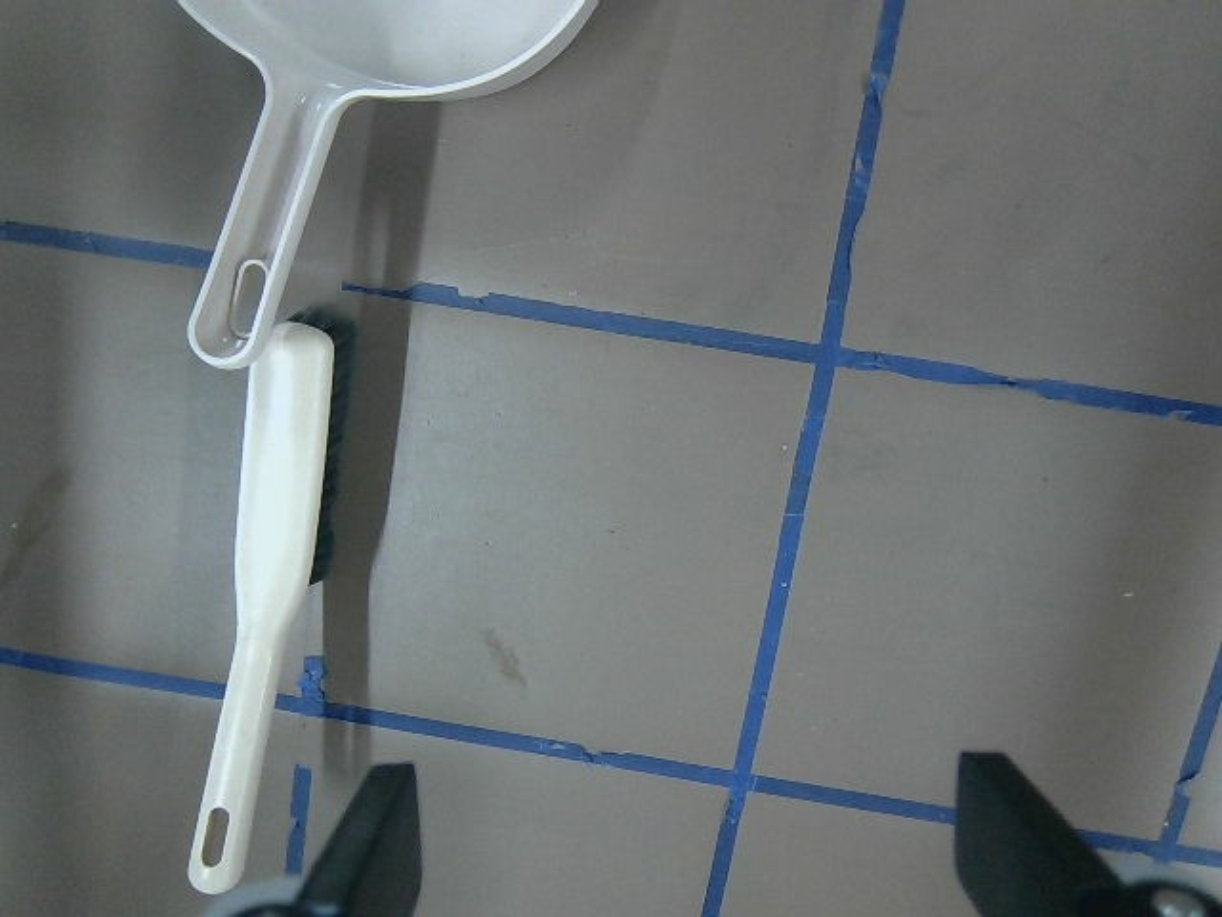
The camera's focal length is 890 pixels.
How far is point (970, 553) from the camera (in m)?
0.464
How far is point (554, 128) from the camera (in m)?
0.437
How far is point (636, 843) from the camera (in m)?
0.505
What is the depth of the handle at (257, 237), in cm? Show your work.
True size ~ 12.8 cm
Endpoints: (217, 366), (308, 80)
Size in the image = sqrt((308 - 217)**2 + (366 - 80)**2) = 300 px
Distance from the camera = focal length * true size / size in the image = 890 * 12.8 / 300 = 38.0 cm
